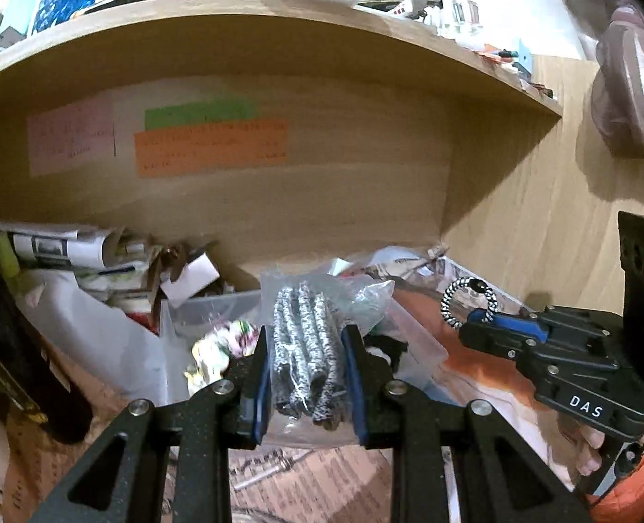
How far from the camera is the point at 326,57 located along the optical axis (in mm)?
219

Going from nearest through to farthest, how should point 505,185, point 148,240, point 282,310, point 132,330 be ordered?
point 282,310
point 132,330
point 148,240
point 505,185

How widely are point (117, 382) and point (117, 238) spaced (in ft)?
0.58

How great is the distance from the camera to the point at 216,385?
79 millimetres

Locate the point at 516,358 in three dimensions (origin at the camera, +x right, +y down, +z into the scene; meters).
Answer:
(0.112, 0.055, 0.127)

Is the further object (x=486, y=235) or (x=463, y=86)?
(x=486, y=235)

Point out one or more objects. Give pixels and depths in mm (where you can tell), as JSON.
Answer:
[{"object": "clear plastic bin", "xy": [214, 308]}, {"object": "wooden shelf", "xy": [265, 21], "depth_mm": 121}]

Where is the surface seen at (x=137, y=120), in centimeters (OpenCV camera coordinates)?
(-22.7, -17.7, 26.3)

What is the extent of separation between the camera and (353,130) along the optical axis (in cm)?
38.5

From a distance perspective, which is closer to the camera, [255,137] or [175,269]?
[175,269]

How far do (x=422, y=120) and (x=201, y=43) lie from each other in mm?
380

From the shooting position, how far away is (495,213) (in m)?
0.41

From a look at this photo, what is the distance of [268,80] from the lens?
30.7 centimetres

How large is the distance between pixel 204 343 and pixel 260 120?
0.917 feet

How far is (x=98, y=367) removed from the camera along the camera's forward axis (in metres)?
0.20

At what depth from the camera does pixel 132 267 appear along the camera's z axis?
0.838 ft

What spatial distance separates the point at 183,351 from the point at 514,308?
1.605 ft

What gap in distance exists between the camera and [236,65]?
0.24 metres
